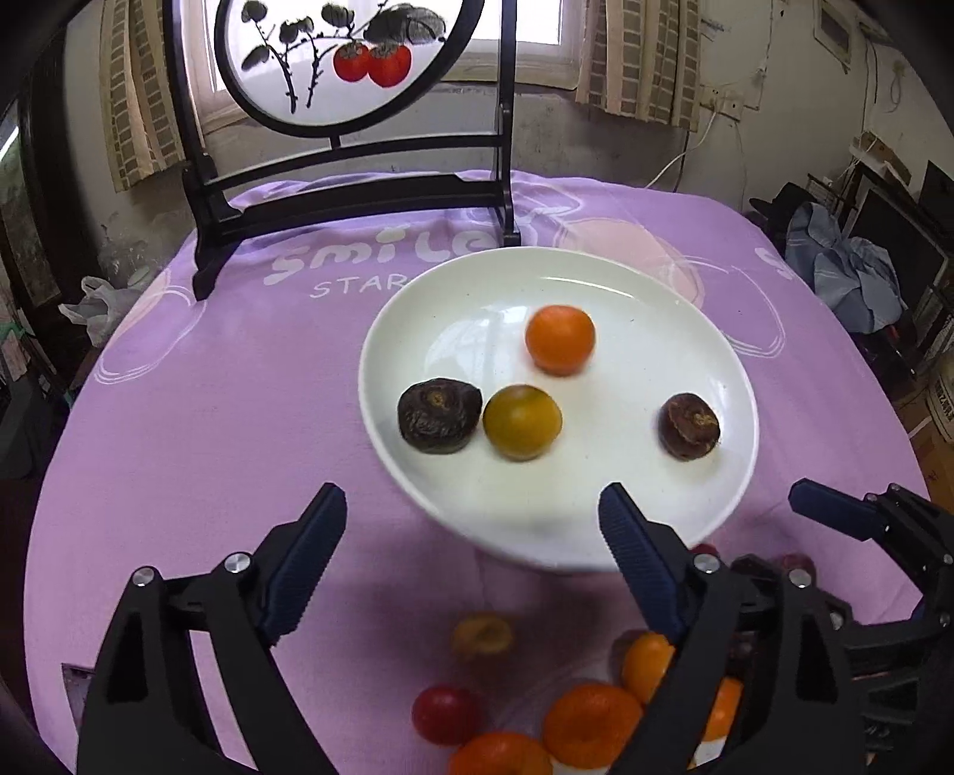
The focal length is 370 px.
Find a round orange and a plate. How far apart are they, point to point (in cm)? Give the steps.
Round orange: pixel (561, 334), depth ≈ 22.0 cm
Plate: pixel (455, 321), depth ≈ 26.4 cm
Gap in the image plane ≈ 6.9 cm
Depth gap = 26.4 - 22.0 = 4.4 cm
Straight-line distance = √(gap in the image plane² + depth gap²) = √(6.9² + 4.4²) = 8.2 cm
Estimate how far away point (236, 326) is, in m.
0.271
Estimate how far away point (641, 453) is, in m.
0.200
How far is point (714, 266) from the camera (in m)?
0.333
